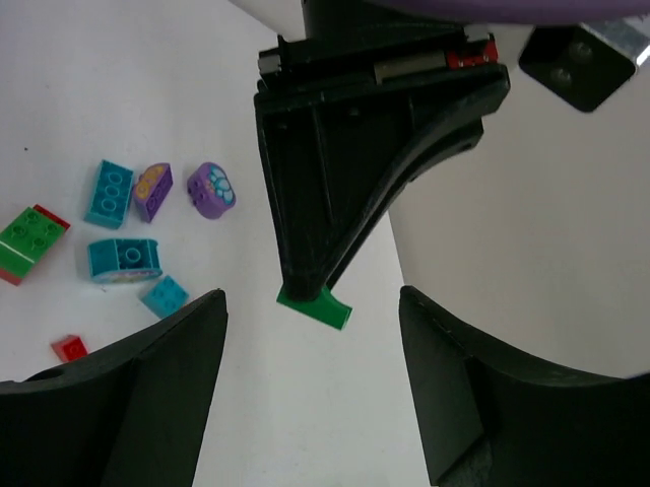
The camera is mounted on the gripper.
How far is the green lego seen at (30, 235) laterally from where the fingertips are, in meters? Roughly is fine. 0.23 m left
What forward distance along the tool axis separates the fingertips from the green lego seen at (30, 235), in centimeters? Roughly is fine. 13 cm
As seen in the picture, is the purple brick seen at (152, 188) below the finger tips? no
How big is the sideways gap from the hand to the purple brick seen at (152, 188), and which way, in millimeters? 173 mm left
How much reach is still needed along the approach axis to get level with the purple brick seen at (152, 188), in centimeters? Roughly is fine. 23 cm
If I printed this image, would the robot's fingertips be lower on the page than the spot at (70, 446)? no
